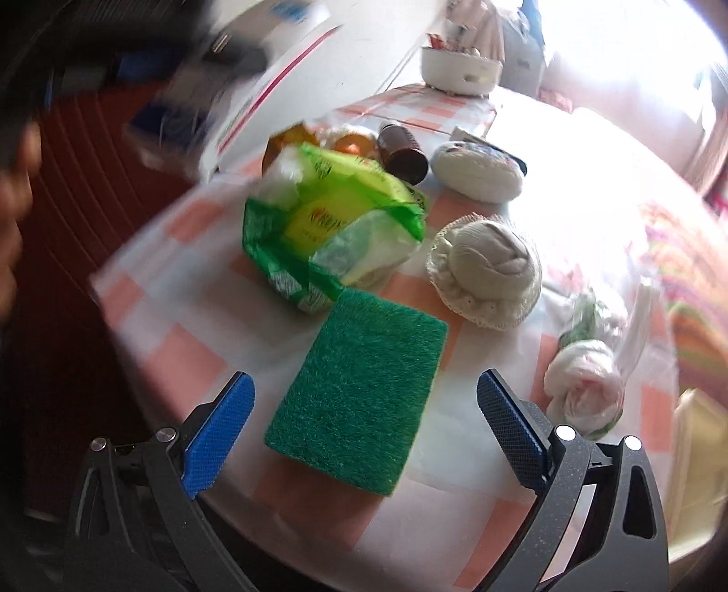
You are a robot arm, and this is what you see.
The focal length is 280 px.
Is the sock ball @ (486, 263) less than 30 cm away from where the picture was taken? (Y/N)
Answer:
Y
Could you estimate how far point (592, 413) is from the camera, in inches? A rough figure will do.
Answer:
Maybe 3 in.
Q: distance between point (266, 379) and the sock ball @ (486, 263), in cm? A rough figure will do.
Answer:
About 14 cm apart.
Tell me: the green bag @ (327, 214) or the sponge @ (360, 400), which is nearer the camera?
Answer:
The sponge.
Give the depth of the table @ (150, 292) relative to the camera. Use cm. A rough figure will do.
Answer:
Around 18 cm.
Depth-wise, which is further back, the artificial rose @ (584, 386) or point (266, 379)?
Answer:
Point (266, 379) sits farther back.
